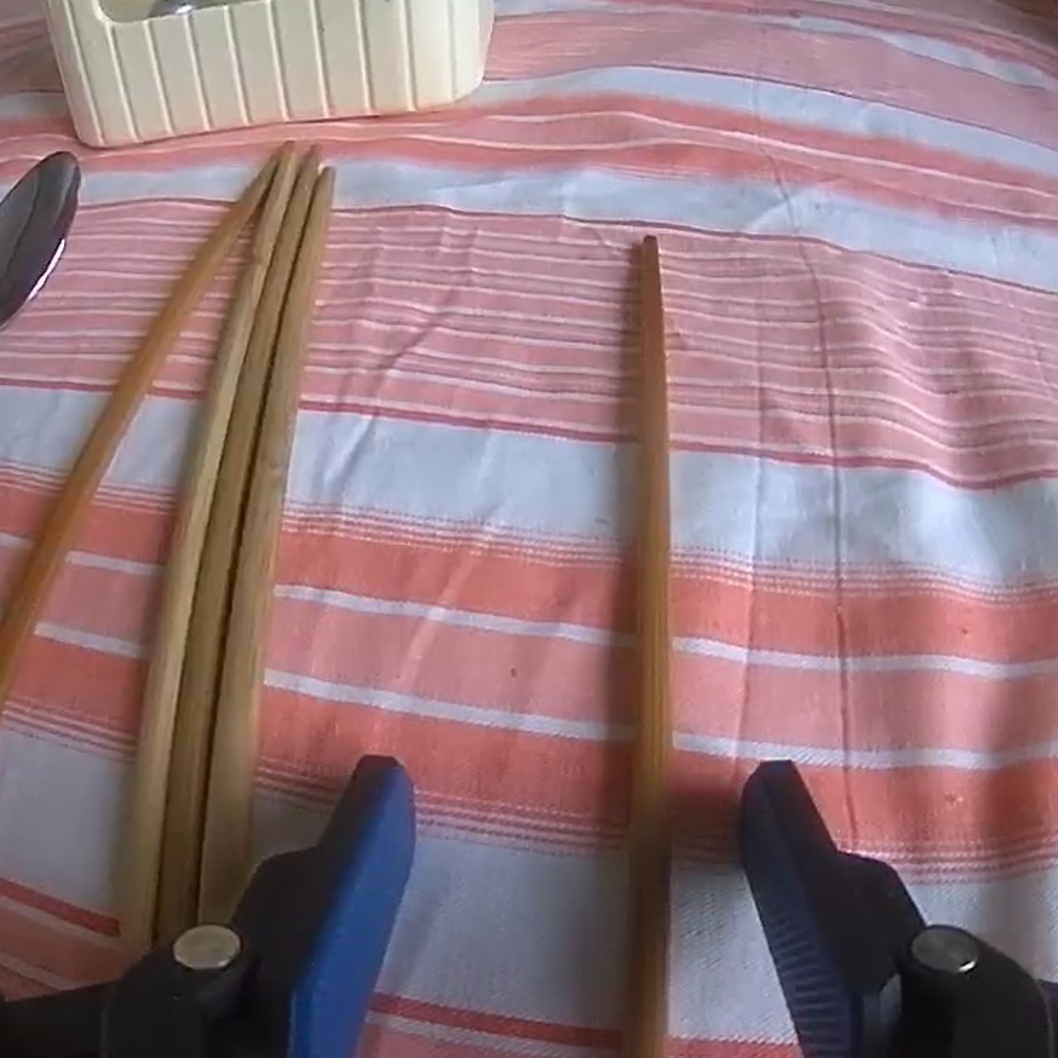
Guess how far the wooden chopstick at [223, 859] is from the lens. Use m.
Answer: Approx. 0.112 meters.
